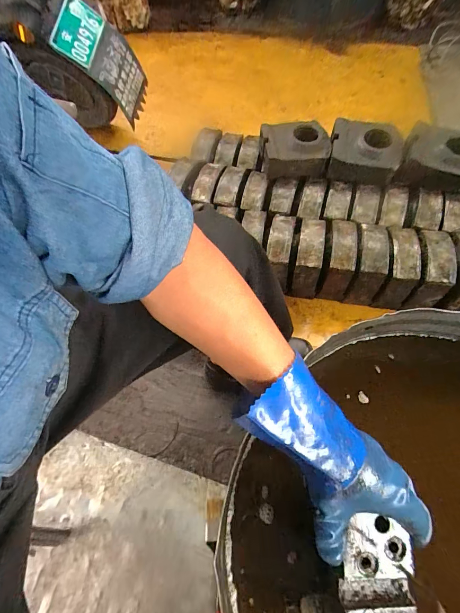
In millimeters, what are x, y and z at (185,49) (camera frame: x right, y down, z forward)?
(-236, -1355, 1691)

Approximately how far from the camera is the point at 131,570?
2.144 ft

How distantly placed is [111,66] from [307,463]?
1314mm

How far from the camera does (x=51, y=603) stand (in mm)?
645

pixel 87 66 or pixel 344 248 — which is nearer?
pixel 344 248

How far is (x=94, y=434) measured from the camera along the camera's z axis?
786mm

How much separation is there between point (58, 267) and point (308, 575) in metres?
0.448

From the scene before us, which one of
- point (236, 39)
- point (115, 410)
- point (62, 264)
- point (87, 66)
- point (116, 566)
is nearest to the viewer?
point (62, 264)

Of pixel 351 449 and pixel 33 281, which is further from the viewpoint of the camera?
pixel 351 449

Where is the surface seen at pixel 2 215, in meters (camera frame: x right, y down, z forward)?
(-0.123, -0.049, 0.174)

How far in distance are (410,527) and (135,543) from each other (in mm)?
591

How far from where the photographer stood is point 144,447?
760mm

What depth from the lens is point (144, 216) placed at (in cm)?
23.9

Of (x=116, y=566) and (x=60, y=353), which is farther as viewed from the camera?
(x=116, y=566)

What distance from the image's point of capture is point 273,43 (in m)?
1.473

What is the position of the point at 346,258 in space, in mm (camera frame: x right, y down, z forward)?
(289, -120, 794)

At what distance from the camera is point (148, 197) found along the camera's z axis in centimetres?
24.1

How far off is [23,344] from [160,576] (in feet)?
2.183

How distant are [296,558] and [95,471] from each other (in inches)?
20.55

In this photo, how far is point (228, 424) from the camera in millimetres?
767

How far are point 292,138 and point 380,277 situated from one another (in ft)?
1.460

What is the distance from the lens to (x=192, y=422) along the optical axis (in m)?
0.784

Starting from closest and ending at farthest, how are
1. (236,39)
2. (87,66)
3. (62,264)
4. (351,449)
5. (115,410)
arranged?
(62,264) → (351,449) → (115,410) → (87,66) → (236,39)
